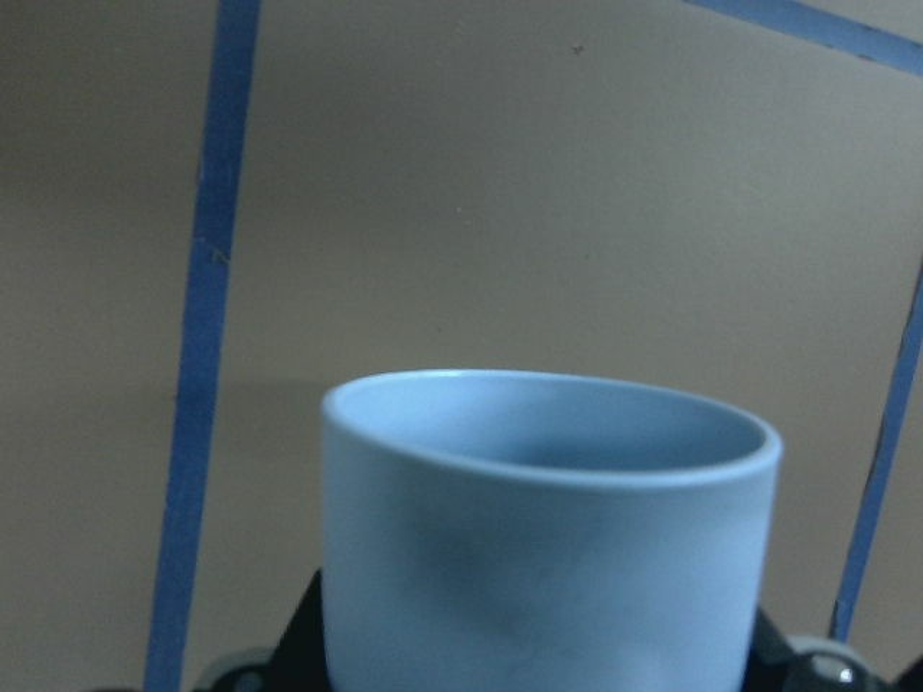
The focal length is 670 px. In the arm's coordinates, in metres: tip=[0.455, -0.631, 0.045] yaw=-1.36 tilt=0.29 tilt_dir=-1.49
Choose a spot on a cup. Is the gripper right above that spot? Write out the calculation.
Cup: at (540, 532)
Where the gripper would land: (460, 515)
Offset right in the picture ≈ -0.017 m (as if seen from straight overhead; perspective puts the point's pixel right of the landing spot)
Offset up in the picture ≈ 0.039 m (as if seen from straight overhead; perspective puts the point's pixel below the landing spot)
Picture right, in the arm's axes = (cos(yaw), sin(yaw)) = (cos(-1.36), sin(-1.36)) = (0.209, -0.978)
Picture up, in the arm's axes = (-sin(yaw), cos(yaw)) = (0.978, 0.209)
Move = offset right × picture right + offset up × picture up = -0.017 × (0.209, -0.978) + 0.039 × (0.978, 0.209) = (0.035, 0.025) m
New position = tip + move = (0.455, -0.631) + (0.035, 0.025) = (0.490, -0.606) m
Distance to move = √(0.035² + 0.025²) = 0.043 m
Lined up (within 0.02 m)? 0.043 ≥ 0.02, so no
